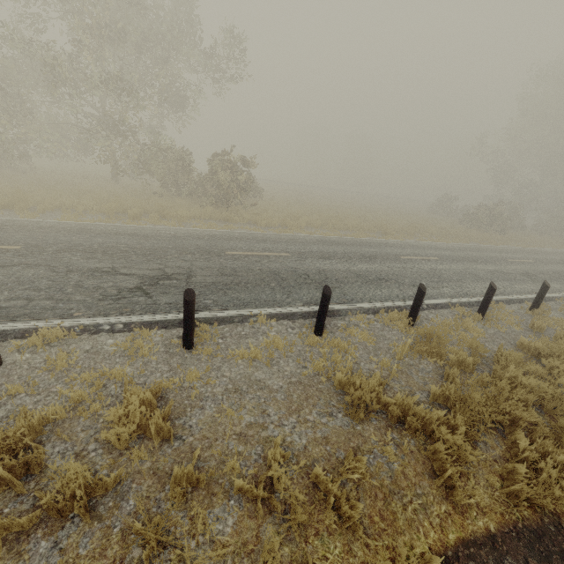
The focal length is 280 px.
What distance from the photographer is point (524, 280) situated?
37.9ft

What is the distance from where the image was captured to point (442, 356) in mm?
5543

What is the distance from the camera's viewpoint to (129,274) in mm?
6633

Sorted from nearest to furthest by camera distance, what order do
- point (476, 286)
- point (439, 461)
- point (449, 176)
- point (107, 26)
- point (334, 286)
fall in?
1. point (439, 461)
2. point (334, 286)
3. point (476, 286)
4. point (107, 26)
5. point (449, 176)

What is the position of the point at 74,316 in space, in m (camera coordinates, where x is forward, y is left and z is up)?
(4.93, 3.63, -0.61)

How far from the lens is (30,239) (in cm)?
775

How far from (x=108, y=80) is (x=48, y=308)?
1371cm

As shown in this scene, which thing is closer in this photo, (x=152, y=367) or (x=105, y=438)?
(x=105, y=438)

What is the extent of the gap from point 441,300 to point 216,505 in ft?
25.8

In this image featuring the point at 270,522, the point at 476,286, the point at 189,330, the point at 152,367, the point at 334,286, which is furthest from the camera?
the point at 476,286

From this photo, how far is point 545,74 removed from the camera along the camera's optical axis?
2922 centimetres

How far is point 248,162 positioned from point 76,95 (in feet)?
30.7

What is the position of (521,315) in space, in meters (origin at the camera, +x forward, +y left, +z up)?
(8.49, -7.21, -1.02)

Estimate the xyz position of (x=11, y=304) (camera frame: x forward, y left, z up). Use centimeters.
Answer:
(495, 474, -39)

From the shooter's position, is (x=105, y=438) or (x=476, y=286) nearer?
(x=105, y=438)

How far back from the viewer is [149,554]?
234cm

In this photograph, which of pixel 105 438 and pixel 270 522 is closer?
pixel 270 522

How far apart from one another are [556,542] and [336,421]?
2542 millimetres

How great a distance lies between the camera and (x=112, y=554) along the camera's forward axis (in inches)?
91.9

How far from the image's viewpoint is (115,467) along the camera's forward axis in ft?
9.57

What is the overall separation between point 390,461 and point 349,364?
148cm

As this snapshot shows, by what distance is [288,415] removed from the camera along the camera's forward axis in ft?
12.6
